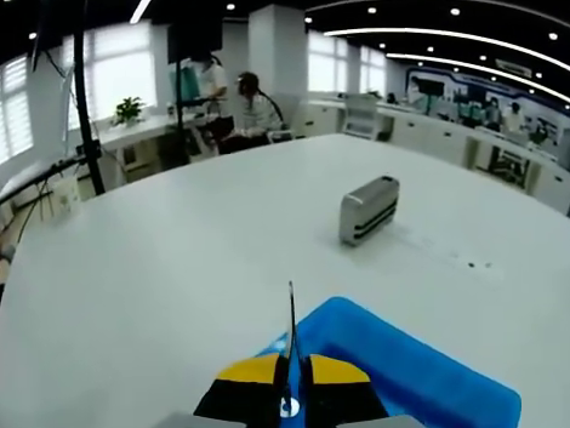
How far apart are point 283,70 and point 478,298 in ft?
13.243

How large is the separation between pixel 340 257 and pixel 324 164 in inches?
15.20

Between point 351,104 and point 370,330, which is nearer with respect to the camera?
point 370,330

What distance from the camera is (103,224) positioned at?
1.269ft

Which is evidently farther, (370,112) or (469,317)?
(370,112)

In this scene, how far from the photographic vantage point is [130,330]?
19.9 cm

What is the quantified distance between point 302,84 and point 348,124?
1.733 metres

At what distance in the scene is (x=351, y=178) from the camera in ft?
1.793

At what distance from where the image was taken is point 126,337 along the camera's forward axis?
0.191 metres

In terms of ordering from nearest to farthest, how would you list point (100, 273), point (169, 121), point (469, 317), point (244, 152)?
point (469, 317), point (100, 273), point (244, 152), point (169, 121)

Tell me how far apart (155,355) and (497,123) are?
5.562 meters

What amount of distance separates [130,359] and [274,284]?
0.167 metres

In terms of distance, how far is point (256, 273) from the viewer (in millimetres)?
280

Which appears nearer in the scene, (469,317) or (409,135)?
(469,317)

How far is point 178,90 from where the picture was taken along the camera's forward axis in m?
1.442

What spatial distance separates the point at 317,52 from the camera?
181.19 inches

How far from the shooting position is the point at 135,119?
2.422m

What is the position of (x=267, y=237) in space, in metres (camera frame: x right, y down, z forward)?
(-0.024, 0.031, 0.346)

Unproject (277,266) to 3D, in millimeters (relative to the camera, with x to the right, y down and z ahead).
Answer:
(-9, 60, 291)

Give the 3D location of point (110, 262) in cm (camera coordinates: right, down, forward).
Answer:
(-24.3, 6.3, 29.3)

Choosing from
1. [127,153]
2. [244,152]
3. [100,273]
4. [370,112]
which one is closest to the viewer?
[100,273]

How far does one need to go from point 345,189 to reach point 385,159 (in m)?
0.304

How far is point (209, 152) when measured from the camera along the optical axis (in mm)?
2168
